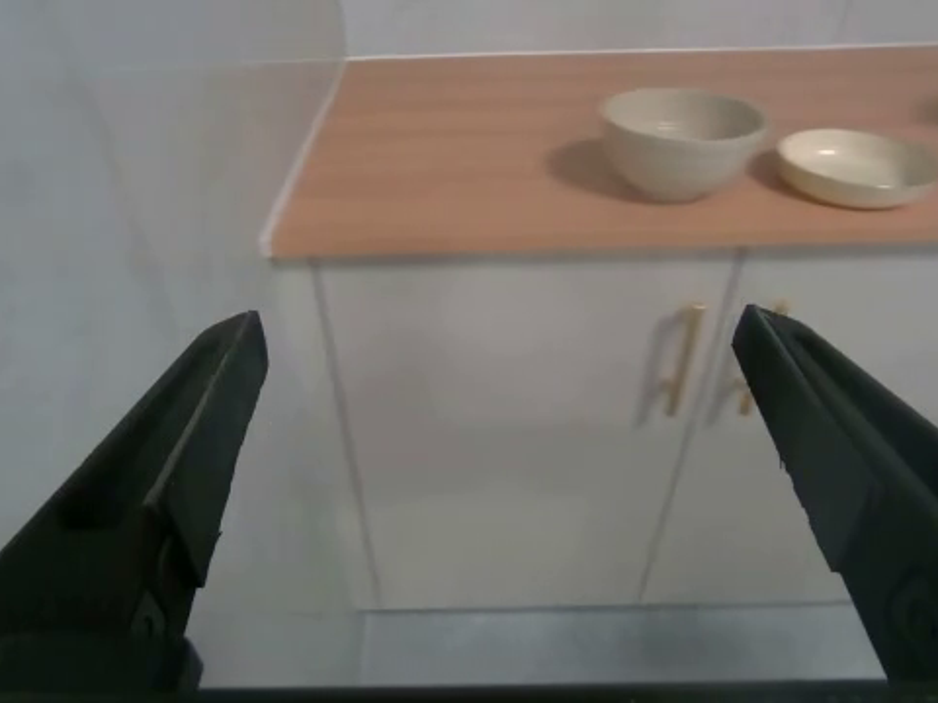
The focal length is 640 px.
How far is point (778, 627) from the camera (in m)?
1.03
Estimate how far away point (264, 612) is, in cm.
53.5
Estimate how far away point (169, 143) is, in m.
0.34
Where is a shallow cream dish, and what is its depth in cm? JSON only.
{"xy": [860, 165], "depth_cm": 62.5}
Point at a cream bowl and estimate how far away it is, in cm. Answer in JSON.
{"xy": [681, 143], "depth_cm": 50.8}
